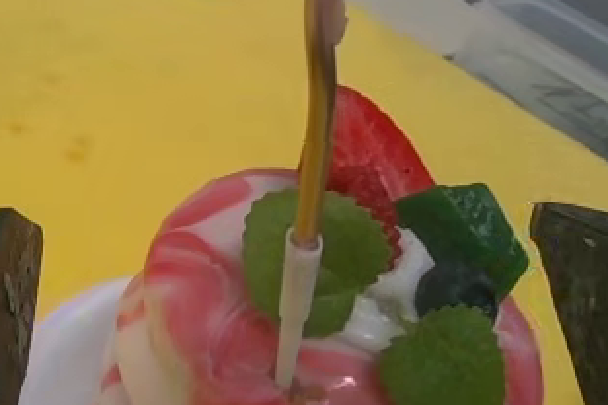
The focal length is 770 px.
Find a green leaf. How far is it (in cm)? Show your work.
Location: (443, 372)
Opposite edges: (388, 393), (502, 358)
Size in pixels = √((502 − 388)² + (393 − 358)²) = 119 px
Physical size ≈ 1.7 cm
Depth = focal length × physical size ÷ size in pixels = 770 × 1.7 ÷ 119 = 11.0 cm
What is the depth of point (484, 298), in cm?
12.1
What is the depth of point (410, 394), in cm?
10.9
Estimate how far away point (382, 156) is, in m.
0.14
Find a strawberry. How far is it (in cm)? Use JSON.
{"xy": [369, 139], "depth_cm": 13.9}
